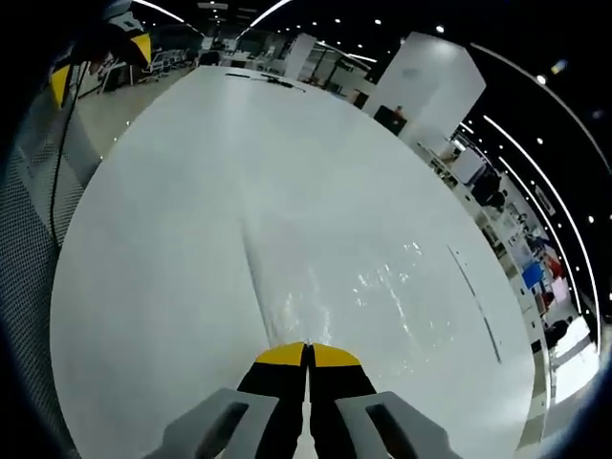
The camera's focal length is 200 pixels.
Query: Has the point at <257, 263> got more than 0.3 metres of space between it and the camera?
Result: No
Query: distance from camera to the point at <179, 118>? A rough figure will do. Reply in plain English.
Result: It's 0.26 metres away.
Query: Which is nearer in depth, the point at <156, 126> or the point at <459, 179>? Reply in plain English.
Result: I'd say the point at <156, 126>.
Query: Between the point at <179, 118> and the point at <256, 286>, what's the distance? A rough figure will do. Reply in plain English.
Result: ~0.34 metres
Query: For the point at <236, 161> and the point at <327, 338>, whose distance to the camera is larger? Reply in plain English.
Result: The point at <236, 161> is more distant.
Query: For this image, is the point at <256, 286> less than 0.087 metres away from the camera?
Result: No
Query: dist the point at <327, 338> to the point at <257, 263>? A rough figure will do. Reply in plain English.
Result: About 0.08 metres, straight-line.
